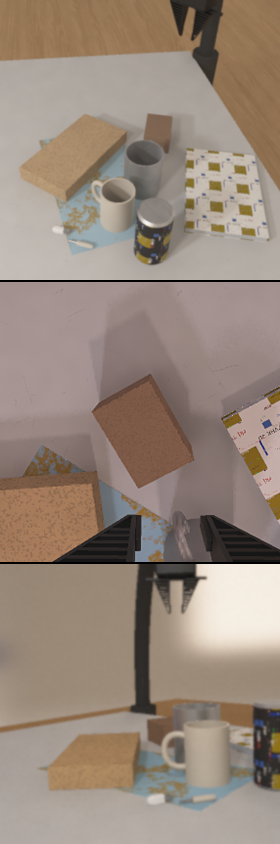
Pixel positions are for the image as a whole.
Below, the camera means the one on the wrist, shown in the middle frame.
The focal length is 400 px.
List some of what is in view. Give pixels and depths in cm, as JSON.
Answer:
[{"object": "box", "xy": [144, 431], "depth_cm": 39.3}]

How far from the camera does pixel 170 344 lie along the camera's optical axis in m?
0.419

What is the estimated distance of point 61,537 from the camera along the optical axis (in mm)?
443

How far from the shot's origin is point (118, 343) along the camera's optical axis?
0.422 m

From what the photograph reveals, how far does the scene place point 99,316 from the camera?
0.417 meters

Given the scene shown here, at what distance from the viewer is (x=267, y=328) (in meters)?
0.408

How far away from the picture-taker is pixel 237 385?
0.425 metres

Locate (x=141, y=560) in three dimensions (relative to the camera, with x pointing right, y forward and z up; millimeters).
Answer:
(2, 485, -169)

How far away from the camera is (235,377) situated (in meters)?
0.423

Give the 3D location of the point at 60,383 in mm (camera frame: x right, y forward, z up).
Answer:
(-87, 437, 42)

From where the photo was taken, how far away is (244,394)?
1.400 feet
